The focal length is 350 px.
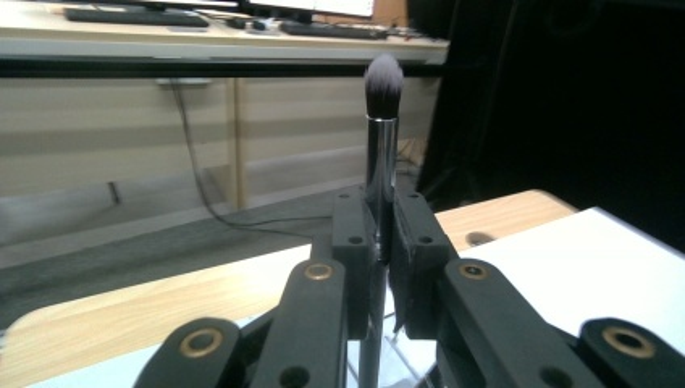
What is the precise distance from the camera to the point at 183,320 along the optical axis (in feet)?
1.14

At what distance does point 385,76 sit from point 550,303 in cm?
41.6

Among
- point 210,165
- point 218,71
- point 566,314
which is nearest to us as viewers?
point 566,314

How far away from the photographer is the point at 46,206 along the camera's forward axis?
1483 mm

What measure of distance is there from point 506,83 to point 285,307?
60.56 inches

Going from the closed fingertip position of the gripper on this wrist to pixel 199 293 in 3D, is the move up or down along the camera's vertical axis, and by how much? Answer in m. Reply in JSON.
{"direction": "down", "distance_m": 0.099}

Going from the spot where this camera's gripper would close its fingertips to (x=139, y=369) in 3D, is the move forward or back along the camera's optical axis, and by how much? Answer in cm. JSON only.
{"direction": "forward", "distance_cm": 16.3}

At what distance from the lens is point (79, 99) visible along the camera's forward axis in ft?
3.50

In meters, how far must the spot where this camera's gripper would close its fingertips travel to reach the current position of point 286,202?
1.65

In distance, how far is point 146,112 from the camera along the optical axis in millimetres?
1182

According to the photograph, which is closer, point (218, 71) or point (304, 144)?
point (218, 71)

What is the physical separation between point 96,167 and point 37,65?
563 millimetres

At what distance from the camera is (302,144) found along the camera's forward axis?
5.293 feet

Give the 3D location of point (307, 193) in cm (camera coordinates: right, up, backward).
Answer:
(-18.7, 0.5, -184.3)

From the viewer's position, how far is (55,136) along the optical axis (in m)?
1.08

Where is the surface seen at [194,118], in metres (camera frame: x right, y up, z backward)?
(-0.545, 0.276, -1.282)

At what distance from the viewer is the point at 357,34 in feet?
5.25

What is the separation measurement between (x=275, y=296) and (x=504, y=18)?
131.3 centimetres

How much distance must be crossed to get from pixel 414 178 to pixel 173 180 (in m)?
1.31

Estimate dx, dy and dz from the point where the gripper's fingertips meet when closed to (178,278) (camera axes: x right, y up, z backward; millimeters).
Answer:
(-193, -87, -275)

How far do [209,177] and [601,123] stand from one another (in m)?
1.65

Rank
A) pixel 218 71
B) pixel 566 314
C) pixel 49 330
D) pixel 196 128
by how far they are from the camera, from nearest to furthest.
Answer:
pixel 49 330 → pixel 566 314 → pixel 218 71 → pixel 196 128

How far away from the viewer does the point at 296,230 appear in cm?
157.6

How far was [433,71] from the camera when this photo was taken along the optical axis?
124.4 cm

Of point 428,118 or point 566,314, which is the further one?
point 428,118

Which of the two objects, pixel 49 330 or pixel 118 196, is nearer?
pixel 49 330

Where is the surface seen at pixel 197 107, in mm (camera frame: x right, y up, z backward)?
(-529, 314, -1269)
